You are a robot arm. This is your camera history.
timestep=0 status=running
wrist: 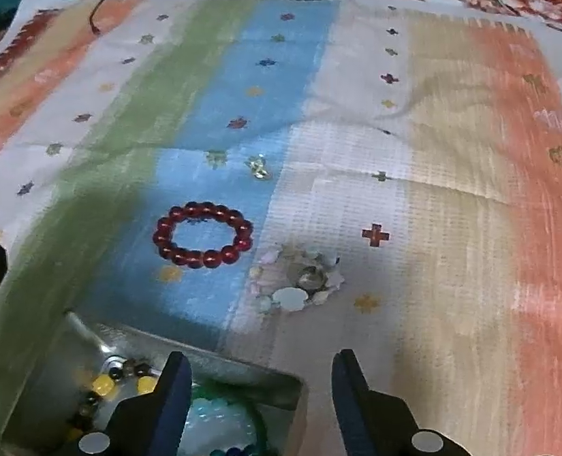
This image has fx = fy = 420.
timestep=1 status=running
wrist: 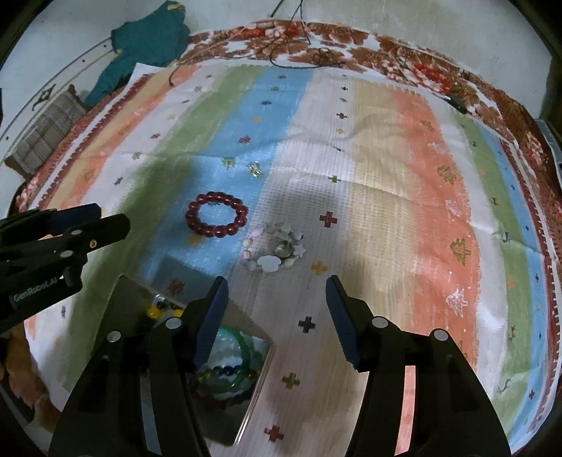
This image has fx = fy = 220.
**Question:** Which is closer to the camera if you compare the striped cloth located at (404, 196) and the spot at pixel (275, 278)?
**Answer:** spot at pixel (275, 278)

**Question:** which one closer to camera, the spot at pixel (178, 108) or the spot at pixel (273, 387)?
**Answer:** spot at pixel (273, 387)

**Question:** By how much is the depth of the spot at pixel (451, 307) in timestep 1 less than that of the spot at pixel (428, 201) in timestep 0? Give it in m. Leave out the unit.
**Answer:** 0.136

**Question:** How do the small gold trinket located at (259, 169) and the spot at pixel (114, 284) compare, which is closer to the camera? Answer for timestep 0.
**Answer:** spot at pixel (114, 284)

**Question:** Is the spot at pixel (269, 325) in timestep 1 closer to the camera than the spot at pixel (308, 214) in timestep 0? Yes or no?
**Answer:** Yes.

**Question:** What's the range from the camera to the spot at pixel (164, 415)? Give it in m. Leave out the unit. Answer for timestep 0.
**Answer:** 0.089

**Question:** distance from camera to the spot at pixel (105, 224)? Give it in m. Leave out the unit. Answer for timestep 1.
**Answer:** 0.105

